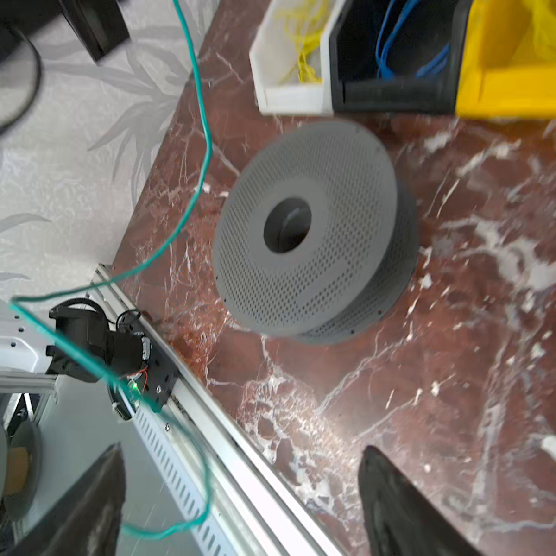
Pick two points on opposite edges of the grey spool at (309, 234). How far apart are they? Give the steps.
Actual size ≈ 20.4 cm
Opposite edges: (262, 150), (362, 329)
Size in the image = √((362 − 262)² + (329 − 150)²) = 205 px
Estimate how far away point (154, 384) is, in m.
0.477
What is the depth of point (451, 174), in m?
0.275
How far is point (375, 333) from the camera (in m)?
0.287
